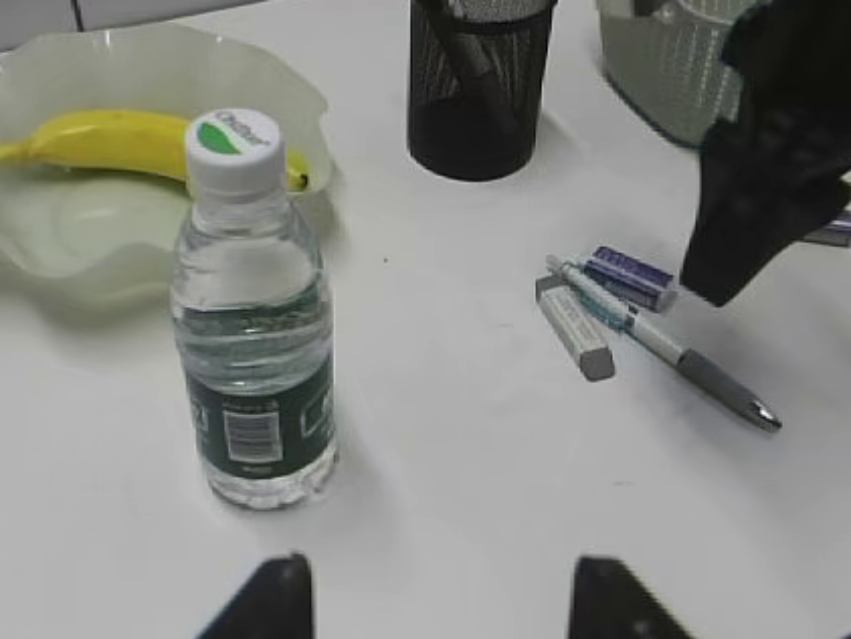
- What's the bottle at (247, 296)'s width? A rough figure will do. Reply in plain English.
- About 55 millimeters.
- The pen holder at (478, 65) — depth? A rough figure will do. Reply in plain English.
- 528 millimeters or so.
- What gripper opening do I need for the white cap at (235, 144)? A rough figure will do. Reply in plain English.
- Around 30 millimeters, I'd say.
- What's the depth of the yellow banana at (130, 140) in this frame? A rough figure will do. Reply in plain English.
- 543 millimeters from the camera.
